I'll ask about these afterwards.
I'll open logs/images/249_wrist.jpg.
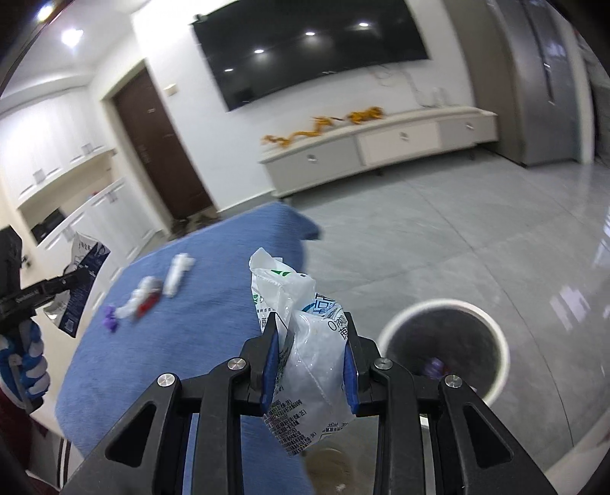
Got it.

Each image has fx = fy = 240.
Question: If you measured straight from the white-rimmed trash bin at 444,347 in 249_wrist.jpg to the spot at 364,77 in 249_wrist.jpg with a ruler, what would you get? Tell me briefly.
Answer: Just about 1.73 meters.

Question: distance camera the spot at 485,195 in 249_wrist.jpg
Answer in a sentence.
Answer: It's about 1.02 meters away.

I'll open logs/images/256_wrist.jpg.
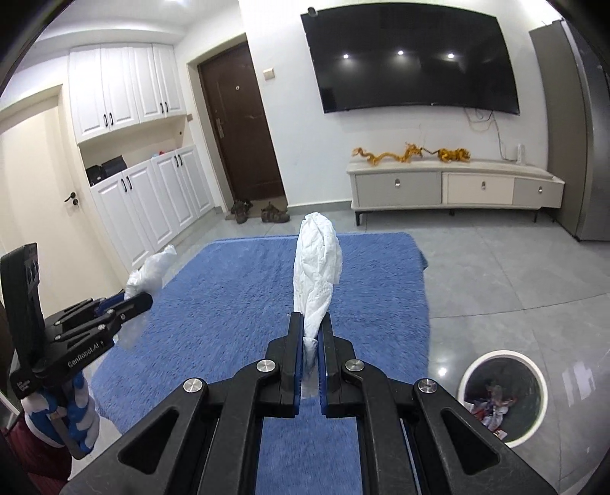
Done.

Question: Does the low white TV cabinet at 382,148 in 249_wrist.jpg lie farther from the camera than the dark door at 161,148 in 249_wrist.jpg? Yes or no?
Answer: No

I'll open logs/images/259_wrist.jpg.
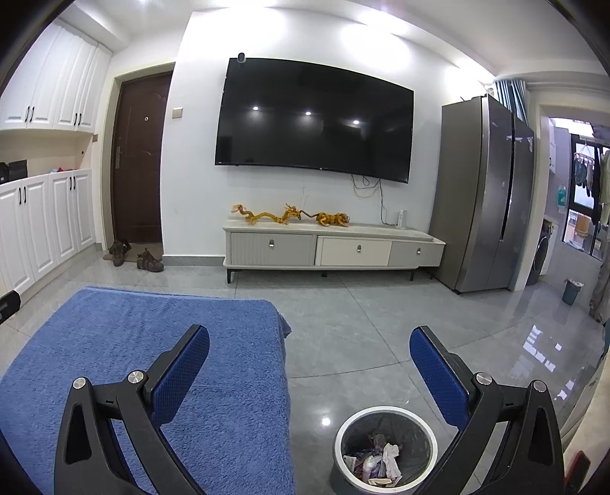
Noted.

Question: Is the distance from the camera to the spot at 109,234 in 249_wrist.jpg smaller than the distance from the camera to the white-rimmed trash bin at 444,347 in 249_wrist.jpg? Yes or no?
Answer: No

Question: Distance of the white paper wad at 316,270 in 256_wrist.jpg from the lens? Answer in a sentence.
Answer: The camera is 0.13 meters from the white paper wad at 316,270 in 256_wrist.jpg.

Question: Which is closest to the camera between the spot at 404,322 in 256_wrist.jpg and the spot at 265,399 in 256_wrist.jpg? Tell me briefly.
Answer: Closer: the spot at 265,399 in 256_wrist.jpg

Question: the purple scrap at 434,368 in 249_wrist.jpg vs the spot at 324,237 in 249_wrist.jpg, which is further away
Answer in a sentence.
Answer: I'd go with the spot at 324,237 in 249_wrist.jpg.

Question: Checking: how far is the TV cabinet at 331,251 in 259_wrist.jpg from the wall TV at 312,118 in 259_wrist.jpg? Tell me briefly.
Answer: 1.01 meters

